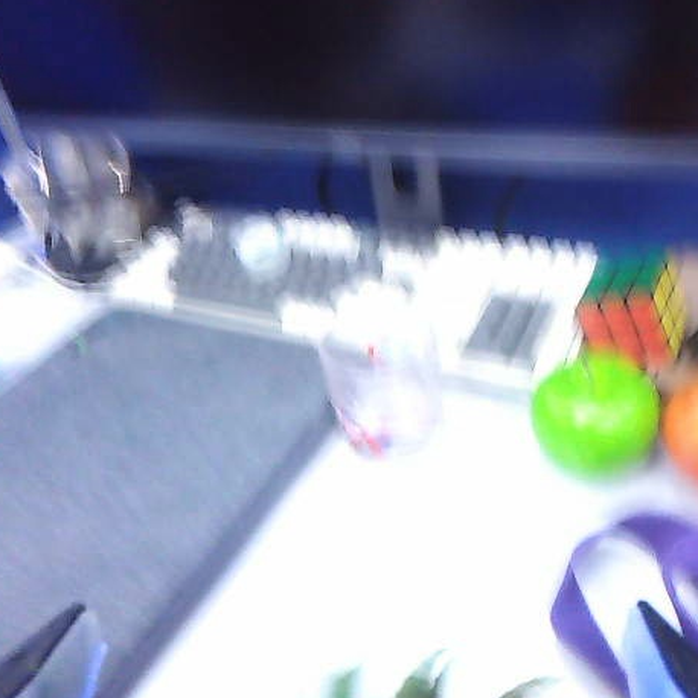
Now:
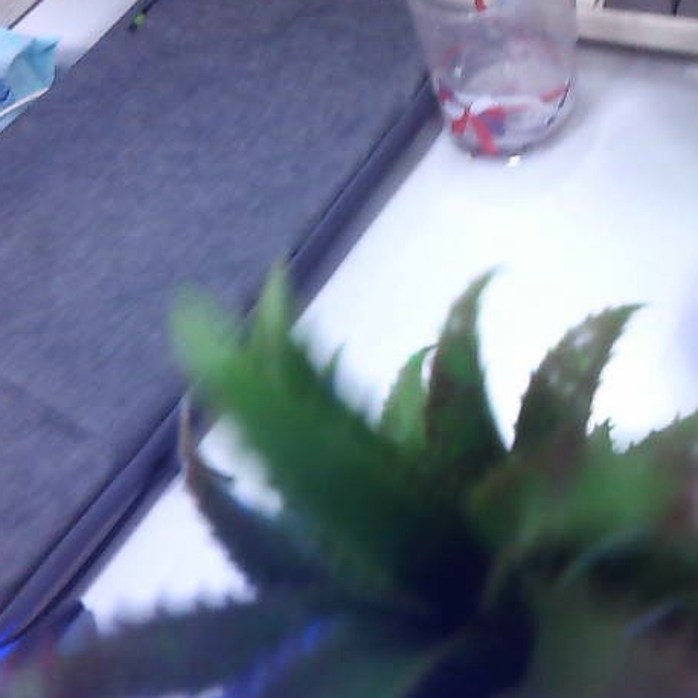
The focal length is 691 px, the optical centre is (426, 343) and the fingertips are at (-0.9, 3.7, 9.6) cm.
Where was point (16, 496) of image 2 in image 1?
out of view
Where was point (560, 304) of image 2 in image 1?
[434, 571]
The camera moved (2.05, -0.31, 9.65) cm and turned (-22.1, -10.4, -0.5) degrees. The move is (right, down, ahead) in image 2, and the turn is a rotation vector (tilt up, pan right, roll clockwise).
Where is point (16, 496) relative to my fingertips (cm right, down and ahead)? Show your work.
Same point in image 1: out of view, so can't triangulate
Depth by eye: about 30.2 cm
Right of the camera = (x - centre x) * depth / focal length = (16 - 426) * 30.2 / 691 = -17.9 cm
Down from the camera = (y - centre y) * depth / focal length = (496 - 343) * 30.2 / 691 = 6.7 cm
Offset = (right, down, depth) - fingertips = (-17.9, 6.7, 30.2) - (-0.9, 3.7, 9.6) = (-17.0, 3.0, 20.6) cm
Between the fingers? no
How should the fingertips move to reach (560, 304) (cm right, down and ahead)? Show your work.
Same point in image 1: (434, 571)
Lens distortion: small
Corrected for the turn = (434, 571) rotated by (22.1, 10.4, 0.5) degrees = (558, 298)
Disparity in y = 298 - 304 = -6 px, too small to triangulate
Depth by eye: about 31.8 cm
Right of the camera = (x - centre x) * depth / focal length = (560 - 426) * 31.8 / 691 = 6.2 cm
Down from the camera = (y - centre y) * depth / focal length = (304 - 343) * 31.8 / 691 = -1.8 cm
Offset = (right, down, depth) - fingertips = (6.2, -1.8, 31.8) - (-0.9, 3.7, 9.6) = (7.1, -5.5, 22.2) cm
Between the fingers? no
